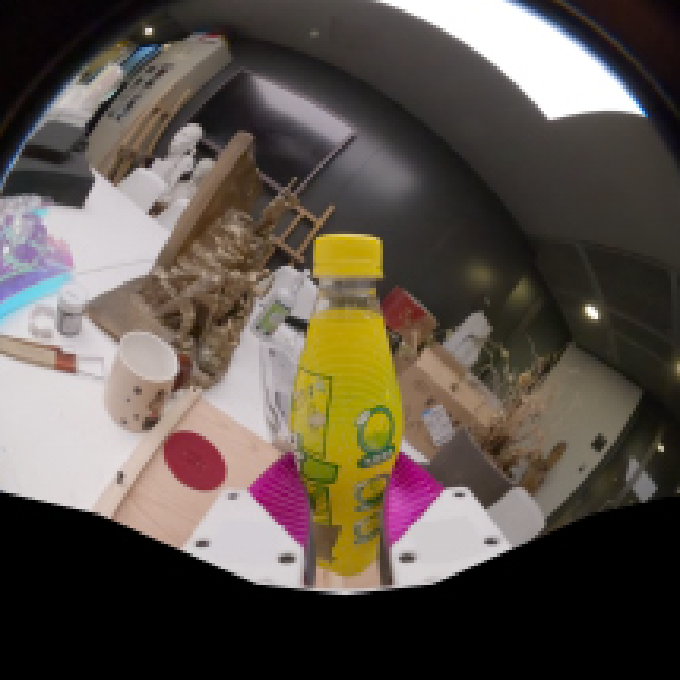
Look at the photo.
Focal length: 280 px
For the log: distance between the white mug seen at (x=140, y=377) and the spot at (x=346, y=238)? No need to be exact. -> About 261 millimeters
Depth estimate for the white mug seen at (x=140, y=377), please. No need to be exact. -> About 233 millimeters
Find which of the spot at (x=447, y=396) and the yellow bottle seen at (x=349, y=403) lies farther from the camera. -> The spot at (x=447, y=396)
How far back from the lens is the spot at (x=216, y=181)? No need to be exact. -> About 397 millimeters
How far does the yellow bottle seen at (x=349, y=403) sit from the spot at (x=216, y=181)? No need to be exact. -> About 479 millimeters
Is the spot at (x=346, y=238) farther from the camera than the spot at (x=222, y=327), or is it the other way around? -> The spot at (x=222, y=327)
